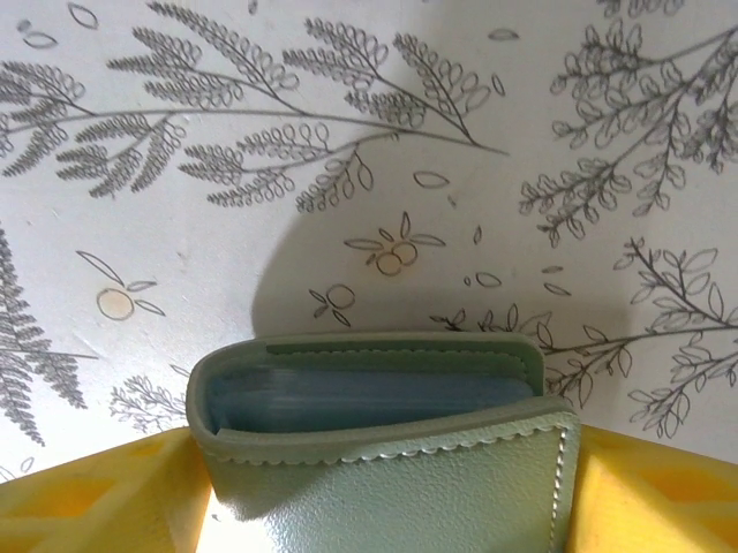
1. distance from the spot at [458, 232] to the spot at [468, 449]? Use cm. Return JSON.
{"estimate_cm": 4.1}
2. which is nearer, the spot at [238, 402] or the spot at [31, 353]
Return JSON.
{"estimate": "spot at [238, 402]"}
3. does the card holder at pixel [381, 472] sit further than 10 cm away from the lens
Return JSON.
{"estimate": false}
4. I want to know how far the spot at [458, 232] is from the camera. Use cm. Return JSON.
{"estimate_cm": 8.9}
